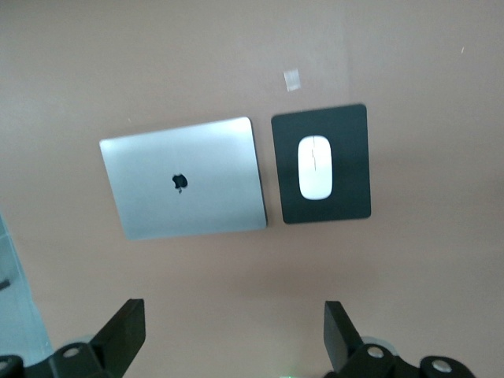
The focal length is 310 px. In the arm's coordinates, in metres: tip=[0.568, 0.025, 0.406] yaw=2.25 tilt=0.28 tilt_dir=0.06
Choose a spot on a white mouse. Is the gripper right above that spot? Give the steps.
White mouse: at (313, 149)
Where the gripper would land: (285, 156)
Error right in the picture ≈ 0.050 m
Error up in the picture ≈ 0.015 m
Picture right, in the arm's axes = (cos(yaw), sin(yaw)) = (cos(2.25), sin(2.25)) = (-0.628, 0.778)
Picture up, in the arm's axes = (-sin(yaw), cos(yaw)) = (-0.778, -0.628)
Move = error right × picture right + error up × picture up = 0.050 × (-0.628, 0.778) + 0.015 × (-0.778, -0.628) = (-0.043, 0.029) m
Target = tip + move = (0.568, 0.025) + (-0.043, 0.029) = (0.525, 0.054) m
Length of the move = √((-0.043)² + 0.029²) = 0.052 m
Lined up (within 0.02 m)? 0.052 ≥ 0.02, so no
